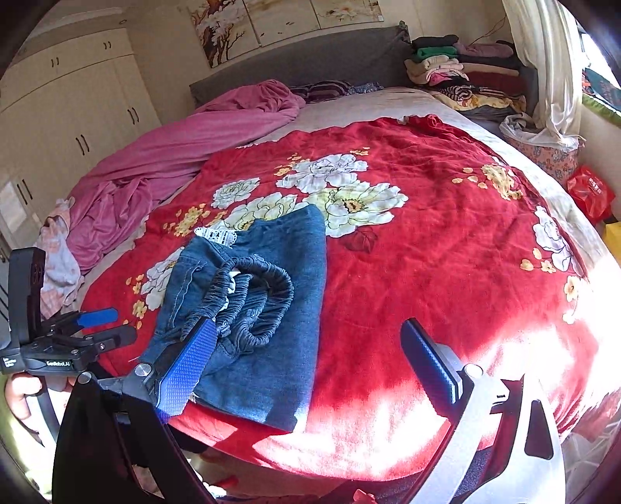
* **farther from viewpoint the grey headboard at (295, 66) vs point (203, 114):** grey headboard at (295, 66)
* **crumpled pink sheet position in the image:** (163, 163)
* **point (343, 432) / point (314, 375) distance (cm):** 5.4
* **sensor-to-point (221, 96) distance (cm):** 106.7
